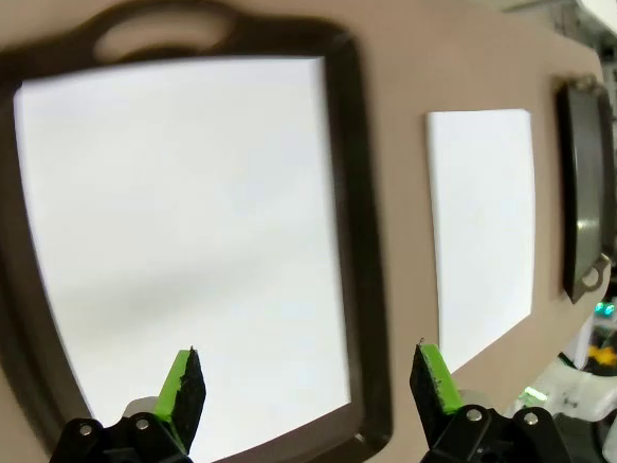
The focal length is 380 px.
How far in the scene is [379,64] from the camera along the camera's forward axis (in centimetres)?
31.3

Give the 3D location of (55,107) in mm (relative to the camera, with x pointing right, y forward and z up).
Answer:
(-153, 188, 76)

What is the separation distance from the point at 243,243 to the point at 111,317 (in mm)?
105

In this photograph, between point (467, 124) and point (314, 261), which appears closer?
point (314, 261)

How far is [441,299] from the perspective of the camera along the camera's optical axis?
15.39 inches

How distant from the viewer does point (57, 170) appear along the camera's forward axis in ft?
0.64

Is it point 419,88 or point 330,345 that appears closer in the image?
point 330,345

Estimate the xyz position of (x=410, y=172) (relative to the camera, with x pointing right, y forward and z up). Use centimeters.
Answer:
(9.4, 34.5, 5.5)

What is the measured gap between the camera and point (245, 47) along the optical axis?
242 millimetres

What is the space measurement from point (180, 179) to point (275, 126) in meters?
0.08

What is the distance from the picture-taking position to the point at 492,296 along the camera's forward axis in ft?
1.46

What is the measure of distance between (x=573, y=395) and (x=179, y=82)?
0.97m

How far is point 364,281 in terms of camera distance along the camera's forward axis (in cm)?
31.5

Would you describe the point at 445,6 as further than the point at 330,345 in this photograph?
Yes

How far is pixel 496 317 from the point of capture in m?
0.46

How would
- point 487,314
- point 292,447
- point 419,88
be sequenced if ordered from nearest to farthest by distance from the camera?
point 292,447
point 419,88
point 487,314

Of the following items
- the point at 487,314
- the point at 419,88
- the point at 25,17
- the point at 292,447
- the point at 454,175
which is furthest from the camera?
the point at 487,314

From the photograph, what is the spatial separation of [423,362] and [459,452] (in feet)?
0.15

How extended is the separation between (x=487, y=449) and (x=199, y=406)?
9.6 cm

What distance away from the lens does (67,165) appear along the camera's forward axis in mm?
198

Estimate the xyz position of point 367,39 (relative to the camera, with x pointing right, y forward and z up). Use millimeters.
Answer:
(53, 304, 167)

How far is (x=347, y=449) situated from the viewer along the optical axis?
0.34 m

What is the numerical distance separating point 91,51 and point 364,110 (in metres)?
0.20
